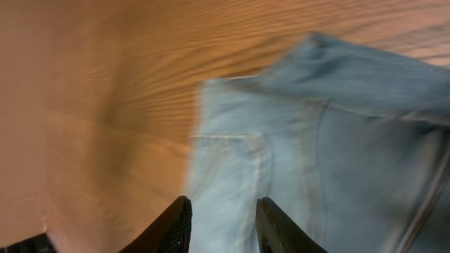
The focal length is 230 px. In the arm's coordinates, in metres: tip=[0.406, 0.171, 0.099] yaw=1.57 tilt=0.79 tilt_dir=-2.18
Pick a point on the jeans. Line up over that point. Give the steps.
Jeans: at (320, 137)
Spot straight below the gripper: (312, 168)
Error right in the image ≈ 0.006 m
Error up in the image ≈ 0.025 m
Image right, in the arm's axes = (cos(yaw), sin(yaw)) = (cos(1.57), sin(1.57)) = (0.001, 1.000)
Image up, in the arm's axes = (-sin(yaw), cos(yaw)) = (-1.000, 0.001)
Move = error right × image right + error up × image up = 0.006 × (0.001, 1.000) + 0.025 × (-1.000, 0.001) = (-0.025, 0.006) m
Target = tip + move = (0.406, 0.171) + (-0.025, 0.006) = (0.381, 0.177) m
Length of the move = √((-0.025)² + 0.006²) = 0.026 m
Lined up to begin with (within 0.02 m)? 0.026 ≥ 0.02, so no
